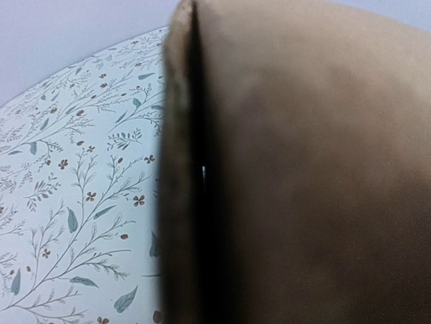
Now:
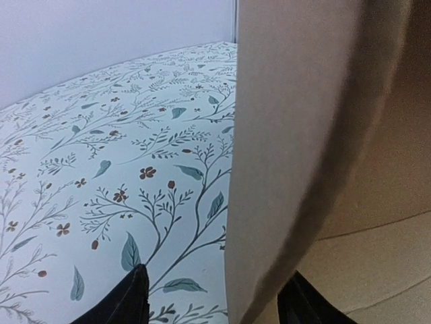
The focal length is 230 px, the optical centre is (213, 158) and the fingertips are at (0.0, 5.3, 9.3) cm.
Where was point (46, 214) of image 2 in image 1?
[122, 186]
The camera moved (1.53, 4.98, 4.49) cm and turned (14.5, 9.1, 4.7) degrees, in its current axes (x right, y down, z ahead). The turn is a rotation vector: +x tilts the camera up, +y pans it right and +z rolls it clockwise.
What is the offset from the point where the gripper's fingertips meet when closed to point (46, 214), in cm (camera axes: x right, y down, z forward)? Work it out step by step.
In image 1: (122, 186)
Lens distortion: too large to triangulate
Estimated depth ≈ 16.4 cm
Right of the camera ≈ -14.9 cm
Down from the camera ≈ 4.9 cm
Offset = (right, down, depth) − fingertips = (-14.9, 4.9, 16.4) − (0.0, 5.3, 9.3) = (-14.9, -0.4, 7.1) cm
Between the fingers? no
